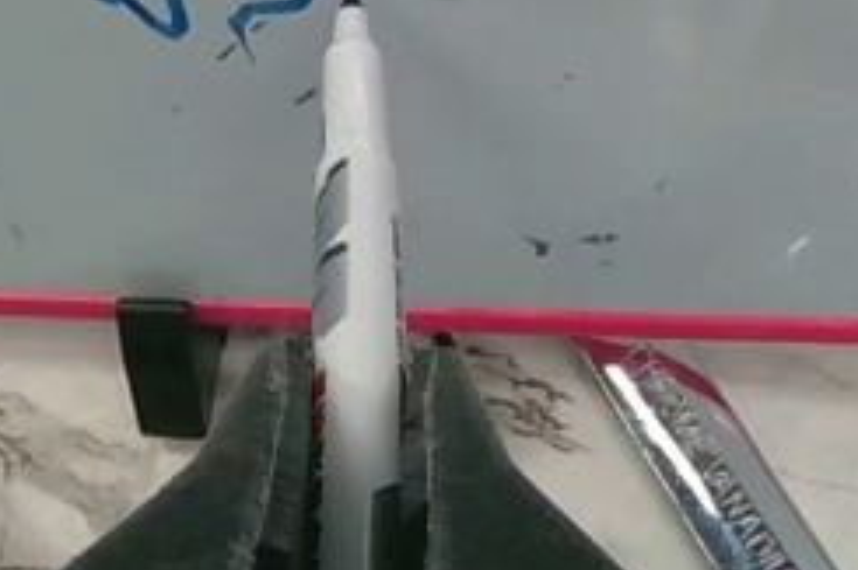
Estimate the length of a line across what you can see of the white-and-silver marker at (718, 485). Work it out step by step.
True span ≈ 1.7 cm
Edge pixels: (682, 509), (761, 458)
Span in pixels = √((761 - 682)² + (509 - 458)²) = 94 px
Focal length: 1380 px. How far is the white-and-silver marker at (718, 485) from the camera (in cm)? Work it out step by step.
Depth = focal length · true span / span in pixels = 1380 · 1.7 / 94 = 25.0 cm
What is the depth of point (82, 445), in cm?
26.4
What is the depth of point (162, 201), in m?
0.229
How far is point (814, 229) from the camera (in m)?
0.217
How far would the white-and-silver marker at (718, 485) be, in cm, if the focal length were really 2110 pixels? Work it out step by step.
Depth = focal length · true span / span in pixels = 2110 · 1.7 / 94 = 38.2 cm
